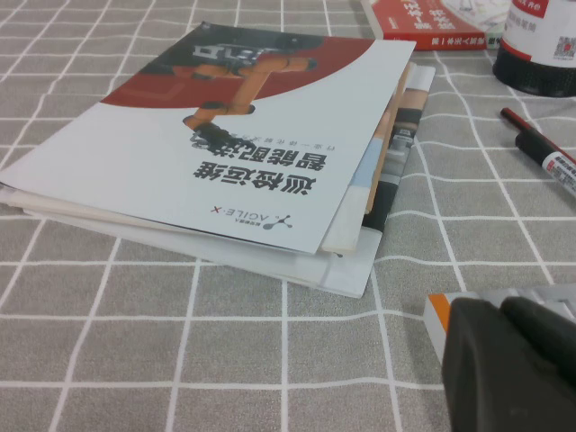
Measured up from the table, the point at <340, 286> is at 0 centimetres.
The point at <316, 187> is 2 centimetres above the table.
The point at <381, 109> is 2 centimetres above the table.
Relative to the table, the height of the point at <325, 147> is 2 centimetres.
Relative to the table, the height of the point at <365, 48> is 2 centimetres.
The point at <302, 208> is 2 centimetres above the table.
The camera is 22 centimetres above the table.
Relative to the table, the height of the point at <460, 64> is 0 centimetres.
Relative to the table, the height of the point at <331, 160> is 2 centimetres.
